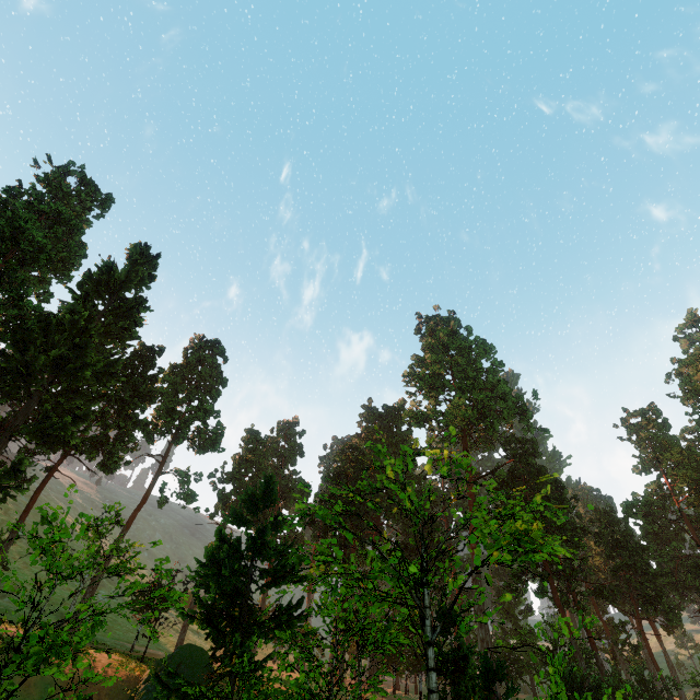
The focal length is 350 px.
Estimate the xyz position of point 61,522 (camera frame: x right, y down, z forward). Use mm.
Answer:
(-7842, 4687, 9523)

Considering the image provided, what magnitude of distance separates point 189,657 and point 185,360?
27080mm

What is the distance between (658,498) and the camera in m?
49.8

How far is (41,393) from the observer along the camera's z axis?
2739cm

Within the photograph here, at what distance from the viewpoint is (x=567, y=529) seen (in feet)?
135

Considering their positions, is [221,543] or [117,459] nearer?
[221,543]

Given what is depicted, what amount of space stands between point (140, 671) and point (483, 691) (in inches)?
781

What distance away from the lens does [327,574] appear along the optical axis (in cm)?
1400

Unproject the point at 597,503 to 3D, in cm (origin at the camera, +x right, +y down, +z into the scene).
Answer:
(4840, 3002, 6838)

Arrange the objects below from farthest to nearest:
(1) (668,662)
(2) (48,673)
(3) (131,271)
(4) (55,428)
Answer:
(1) (668,662) → (3) (131,271) → (4) (55,428) → (2) (48,673)

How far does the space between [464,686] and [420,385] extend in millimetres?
36379

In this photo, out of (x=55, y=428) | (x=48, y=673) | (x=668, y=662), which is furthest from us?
(x=668, y=662)

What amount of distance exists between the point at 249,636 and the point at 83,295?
29.8 metres

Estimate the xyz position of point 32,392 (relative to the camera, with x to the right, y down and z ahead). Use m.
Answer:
(-26.23, 3.48, 28.89)

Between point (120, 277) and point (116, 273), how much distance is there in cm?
53

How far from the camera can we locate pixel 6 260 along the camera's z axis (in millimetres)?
26984

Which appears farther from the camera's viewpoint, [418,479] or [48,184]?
[418,479]

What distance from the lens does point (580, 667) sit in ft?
98.9

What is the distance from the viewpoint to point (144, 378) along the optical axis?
1420 inches

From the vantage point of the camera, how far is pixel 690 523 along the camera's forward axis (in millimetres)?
45344

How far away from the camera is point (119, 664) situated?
20.7 m

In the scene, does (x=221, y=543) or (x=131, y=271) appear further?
(x=131, y=271)

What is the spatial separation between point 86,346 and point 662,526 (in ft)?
239
